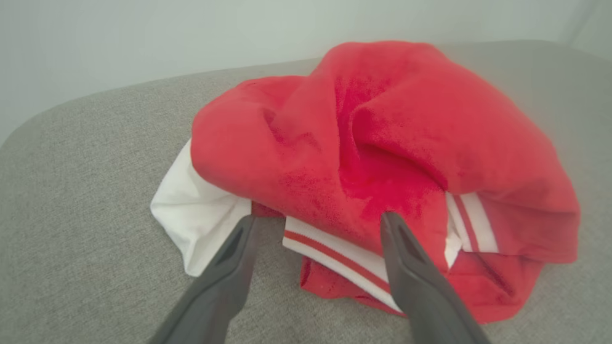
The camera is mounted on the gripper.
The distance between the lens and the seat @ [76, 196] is 166 millimeters.
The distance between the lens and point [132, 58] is 447 millimeters.
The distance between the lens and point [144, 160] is 180 millimeters.
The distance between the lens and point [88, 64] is 421 millimeters.
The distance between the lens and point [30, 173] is 188 millimeters.
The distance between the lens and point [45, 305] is 126 millimeters.
